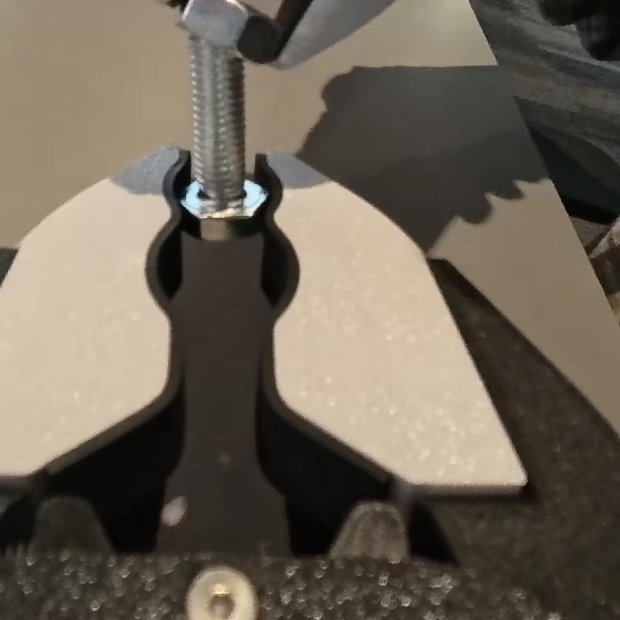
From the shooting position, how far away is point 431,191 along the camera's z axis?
12.80 inches

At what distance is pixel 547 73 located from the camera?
2317 millimetres

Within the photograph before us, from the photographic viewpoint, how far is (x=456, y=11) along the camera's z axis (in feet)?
1.619

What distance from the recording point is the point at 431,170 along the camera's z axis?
337 millimetres

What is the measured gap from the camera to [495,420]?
0.254 ft

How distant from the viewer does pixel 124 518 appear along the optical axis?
7.10 inches
